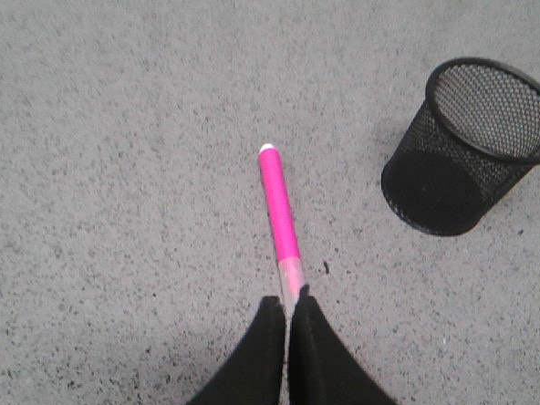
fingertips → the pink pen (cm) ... 22
